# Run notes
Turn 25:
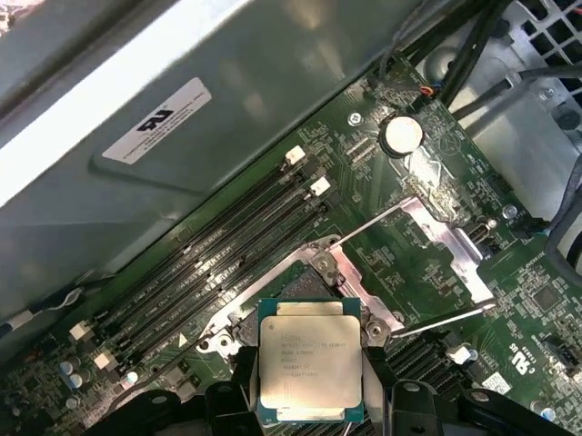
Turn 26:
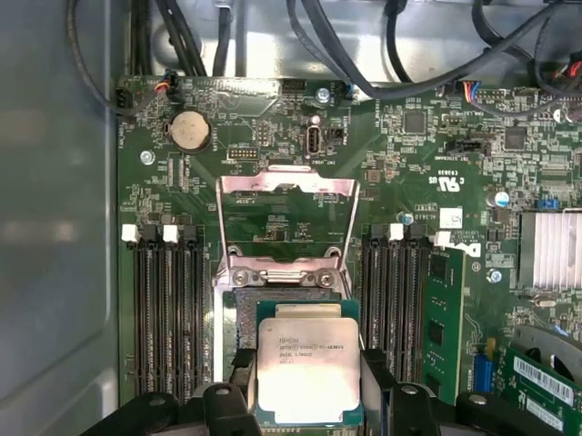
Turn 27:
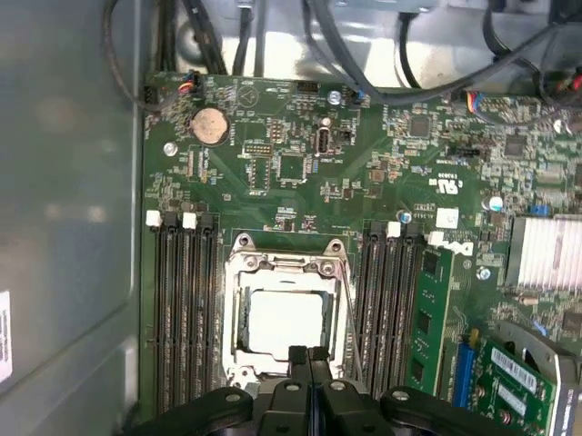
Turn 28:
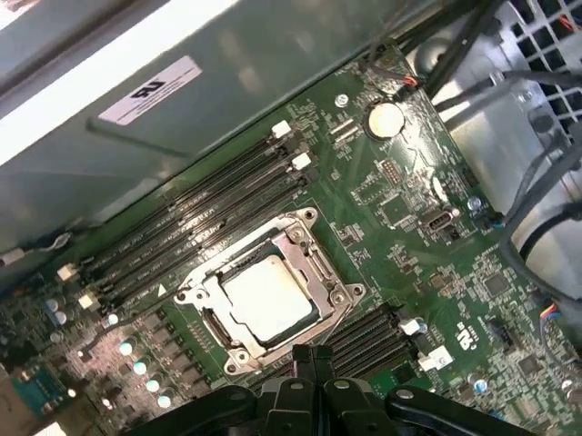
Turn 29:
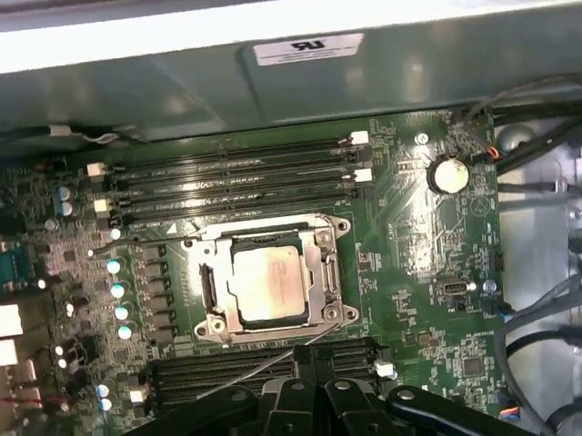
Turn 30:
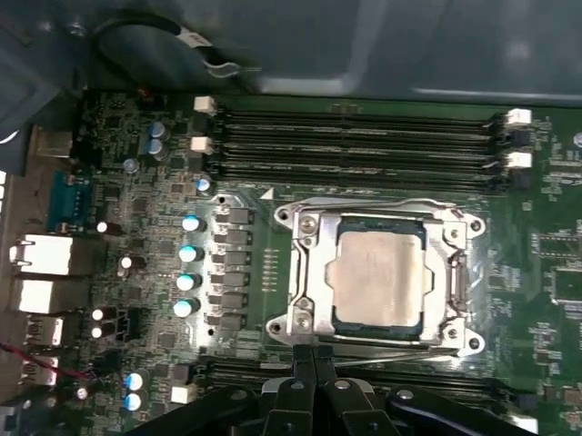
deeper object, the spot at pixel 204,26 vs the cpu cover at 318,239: The cpu cover at 318,239.
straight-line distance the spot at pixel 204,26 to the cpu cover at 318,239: 104 mm.
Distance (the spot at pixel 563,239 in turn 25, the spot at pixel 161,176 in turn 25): 228 mm.
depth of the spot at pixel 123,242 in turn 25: 179 mm.
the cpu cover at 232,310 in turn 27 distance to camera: 221 mm.
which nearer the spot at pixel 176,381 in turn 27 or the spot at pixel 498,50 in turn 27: The spot at pixel 498,50 in turn 27.
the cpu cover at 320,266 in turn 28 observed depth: 214 mm.
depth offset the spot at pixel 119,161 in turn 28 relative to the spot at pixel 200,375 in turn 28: -83 mm.
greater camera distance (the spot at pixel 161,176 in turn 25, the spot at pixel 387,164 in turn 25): The spot at pixel 387,164 in turn 25.
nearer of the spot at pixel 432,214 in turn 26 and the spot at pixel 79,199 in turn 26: The spot at pixel 79,199 in turn 26.
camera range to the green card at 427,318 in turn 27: 203 mm.
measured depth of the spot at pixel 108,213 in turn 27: 182 mm.
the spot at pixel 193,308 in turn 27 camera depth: 222 mm.
